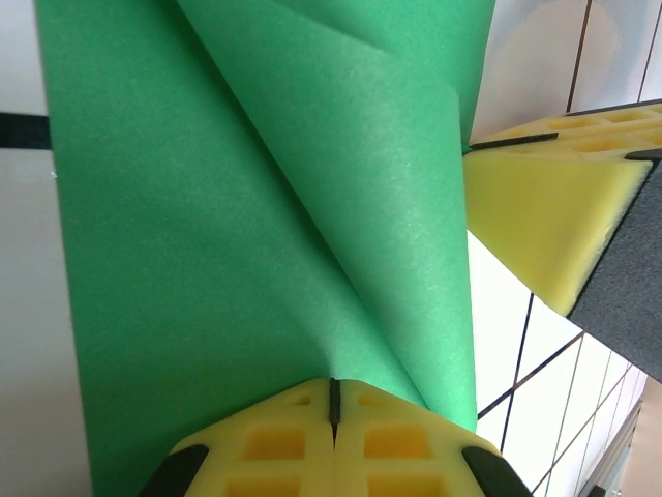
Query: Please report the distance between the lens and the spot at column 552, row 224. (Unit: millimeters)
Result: I'd say 86mm.
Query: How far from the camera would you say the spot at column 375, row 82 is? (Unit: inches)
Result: That's 2.4in.
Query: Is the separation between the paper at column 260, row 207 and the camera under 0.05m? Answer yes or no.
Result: no
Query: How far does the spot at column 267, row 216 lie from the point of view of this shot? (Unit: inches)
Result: The camera is 2.9in from the spot at column 267, row 216.
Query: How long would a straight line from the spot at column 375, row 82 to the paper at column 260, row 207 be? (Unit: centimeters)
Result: Best guess: 2.8cm.
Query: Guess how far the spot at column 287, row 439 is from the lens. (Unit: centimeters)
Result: 7.2cm or so.
